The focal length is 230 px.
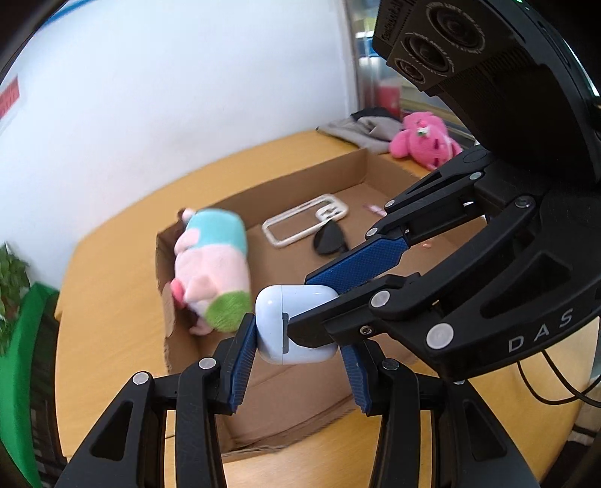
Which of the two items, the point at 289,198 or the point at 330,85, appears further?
the point at 330,85

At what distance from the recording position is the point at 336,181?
0.472 m

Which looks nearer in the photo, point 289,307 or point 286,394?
point 289,307

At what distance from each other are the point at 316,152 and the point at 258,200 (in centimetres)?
40.8

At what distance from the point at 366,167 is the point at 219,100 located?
24.62 inches

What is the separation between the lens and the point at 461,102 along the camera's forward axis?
6.1cm

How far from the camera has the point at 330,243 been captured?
0.371 meters

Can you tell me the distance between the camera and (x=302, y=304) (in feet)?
0.365

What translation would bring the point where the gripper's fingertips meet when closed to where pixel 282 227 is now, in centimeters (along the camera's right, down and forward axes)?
(-3.0, -8.8, 31.2)

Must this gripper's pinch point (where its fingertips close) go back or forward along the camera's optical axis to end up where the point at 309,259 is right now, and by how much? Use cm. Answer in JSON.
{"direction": "forward", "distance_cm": 24.3}

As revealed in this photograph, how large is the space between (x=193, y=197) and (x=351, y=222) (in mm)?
536

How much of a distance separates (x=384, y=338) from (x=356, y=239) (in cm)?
18.3

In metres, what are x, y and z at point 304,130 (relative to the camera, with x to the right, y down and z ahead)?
(0.028, -0.503, 0.838)

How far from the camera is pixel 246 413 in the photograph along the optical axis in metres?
0.241

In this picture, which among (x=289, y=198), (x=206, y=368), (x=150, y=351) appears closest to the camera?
(x=206, y=368)

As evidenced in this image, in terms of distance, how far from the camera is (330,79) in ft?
2.303

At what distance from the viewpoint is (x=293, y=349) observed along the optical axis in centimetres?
10.8

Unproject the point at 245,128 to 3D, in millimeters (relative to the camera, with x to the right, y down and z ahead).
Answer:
(-207, -494, 790)

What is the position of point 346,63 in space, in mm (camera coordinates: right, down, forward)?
(191, -754, 659)

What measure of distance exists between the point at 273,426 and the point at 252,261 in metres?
0.264

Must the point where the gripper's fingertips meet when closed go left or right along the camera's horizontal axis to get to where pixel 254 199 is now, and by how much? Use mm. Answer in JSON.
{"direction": "left", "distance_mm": 83}

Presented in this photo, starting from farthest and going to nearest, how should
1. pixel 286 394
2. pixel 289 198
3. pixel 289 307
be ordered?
1. pixel 289 198
2. pixel 286 394
3. pixel 289 307

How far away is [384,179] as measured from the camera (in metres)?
0.461

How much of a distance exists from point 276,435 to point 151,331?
0.969ft

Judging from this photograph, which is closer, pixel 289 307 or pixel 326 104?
pixel 289 307

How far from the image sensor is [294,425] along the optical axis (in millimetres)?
224

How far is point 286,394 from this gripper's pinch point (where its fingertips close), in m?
0.187
